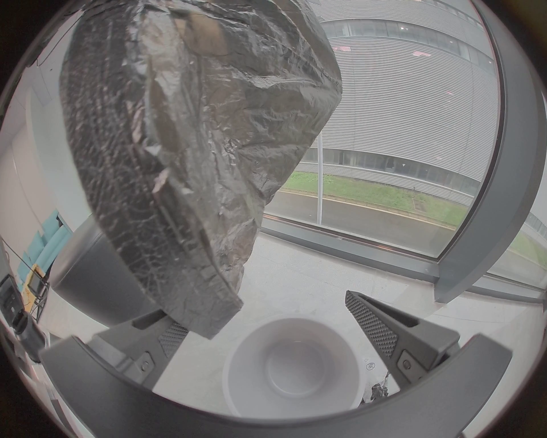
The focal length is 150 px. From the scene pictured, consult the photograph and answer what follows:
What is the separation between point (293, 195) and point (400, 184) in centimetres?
39.9

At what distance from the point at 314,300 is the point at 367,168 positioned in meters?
0.46

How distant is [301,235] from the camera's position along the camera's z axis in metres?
0.64

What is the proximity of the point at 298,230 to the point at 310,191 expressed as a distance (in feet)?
0.62

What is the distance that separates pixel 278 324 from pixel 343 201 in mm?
444

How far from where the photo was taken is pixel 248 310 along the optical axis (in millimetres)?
470

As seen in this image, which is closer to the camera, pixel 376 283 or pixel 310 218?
pixel 376 283

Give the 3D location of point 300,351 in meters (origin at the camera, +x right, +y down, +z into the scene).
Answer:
(0.077, 0.373, 0.331)

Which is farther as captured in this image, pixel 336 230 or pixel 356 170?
pixel 336 230

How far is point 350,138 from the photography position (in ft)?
1.19

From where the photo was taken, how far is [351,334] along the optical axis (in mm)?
349

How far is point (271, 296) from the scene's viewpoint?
0.50 m

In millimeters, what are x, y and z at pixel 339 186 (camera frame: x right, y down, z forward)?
(227, -115, 478)

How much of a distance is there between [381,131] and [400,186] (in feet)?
0.58

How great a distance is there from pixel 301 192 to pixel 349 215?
20.7cm

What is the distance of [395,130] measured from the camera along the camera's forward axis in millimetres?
281

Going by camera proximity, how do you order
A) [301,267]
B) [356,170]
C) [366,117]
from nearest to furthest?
[366,117] → [356,170] → [301,267]

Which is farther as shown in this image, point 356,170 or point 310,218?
point 310,218

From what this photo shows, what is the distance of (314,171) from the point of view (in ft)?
1.62

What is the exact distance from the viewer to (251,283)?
1.803 ft

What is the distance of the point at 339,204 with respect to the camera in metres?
0.52

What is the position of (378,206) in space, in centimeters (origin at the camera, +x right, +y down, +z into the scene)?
(35.7, -4.7, 43.8)

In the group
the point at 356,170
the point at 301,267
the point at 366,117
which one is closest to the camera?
the point at 366,117
